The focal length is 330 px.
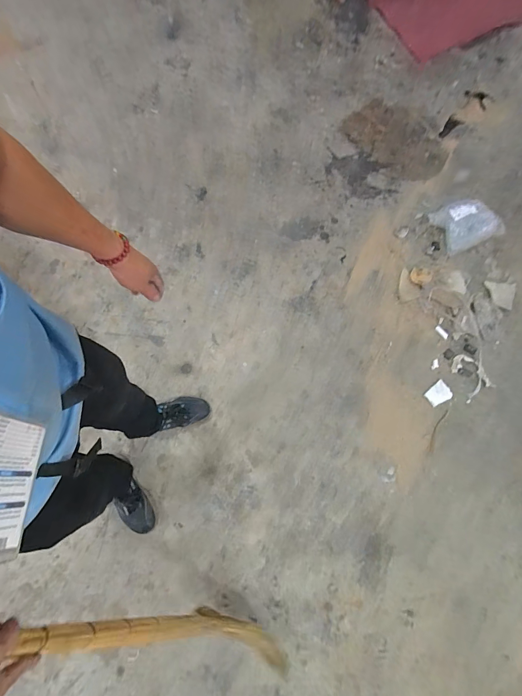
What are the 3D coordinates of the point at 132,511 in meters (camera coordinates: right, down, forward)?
(-0.397, 0.505, 1.031)

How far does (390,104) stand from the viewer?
1443 millimetres

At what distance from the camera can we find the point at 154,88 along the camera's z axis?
1.517 m

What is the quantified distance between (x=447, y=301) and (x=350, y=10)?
61.09 inches

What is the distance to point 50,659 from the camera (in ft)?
3.325

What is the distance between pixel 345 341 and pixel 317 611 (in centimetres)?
87.8

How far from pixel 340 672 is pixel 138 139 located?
2100mm

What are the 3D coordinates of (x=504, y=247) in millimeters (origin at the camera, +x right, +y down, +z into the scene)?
(948, -390, 1299)

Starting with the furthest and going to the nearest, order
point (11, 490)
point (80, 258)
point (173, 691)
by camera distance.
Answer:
point (80, 258) > point (173, 691) > point (11, 490)

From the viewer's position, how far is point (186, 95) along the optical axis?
148.6 cm

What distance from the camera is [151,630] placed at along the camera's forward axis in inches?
24.46

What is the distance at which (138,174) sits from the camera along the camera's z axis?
4.764 feet

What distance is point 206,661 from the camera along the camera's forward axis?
100.9 centimetres

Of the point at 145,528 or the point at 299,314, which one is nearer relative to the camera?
the point at 145,528

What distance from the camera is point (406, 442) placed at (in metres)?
1.131

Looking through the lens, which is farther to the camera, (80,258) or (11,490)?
(80,258)

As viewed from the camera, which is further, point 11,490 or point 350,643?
point 350,643

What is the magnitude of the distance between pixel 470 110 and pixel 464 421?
1329 mm

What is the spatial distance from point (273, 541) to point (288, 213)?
1218mm

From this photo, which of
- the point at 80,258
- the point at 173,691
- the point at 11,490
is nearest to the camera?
the point at 11,490

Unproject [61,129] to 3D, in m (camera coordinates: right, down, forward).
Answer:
(-0.916, -1.002, 1.529)

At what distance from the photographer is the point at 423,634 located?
101.4 cm

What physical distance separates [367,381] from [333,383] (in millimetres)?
121
